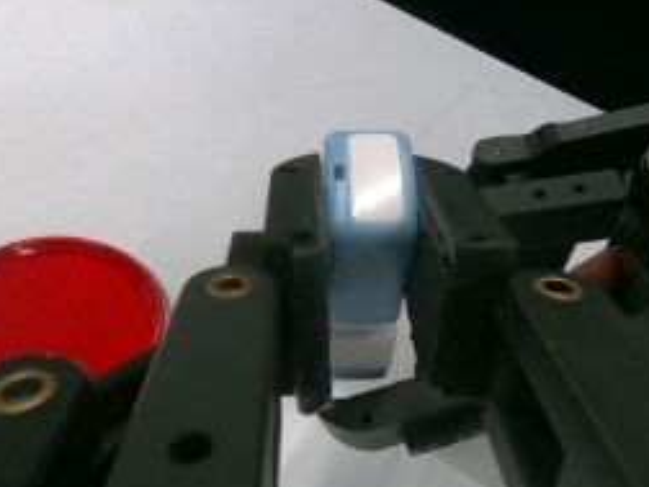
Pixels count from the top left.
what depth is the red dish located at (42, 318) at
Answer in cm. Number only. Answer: 19
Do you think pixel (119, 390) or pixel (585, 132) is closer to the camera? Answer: pixel (119, 390)
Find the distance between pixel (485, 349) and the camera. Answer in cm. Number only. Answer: 9
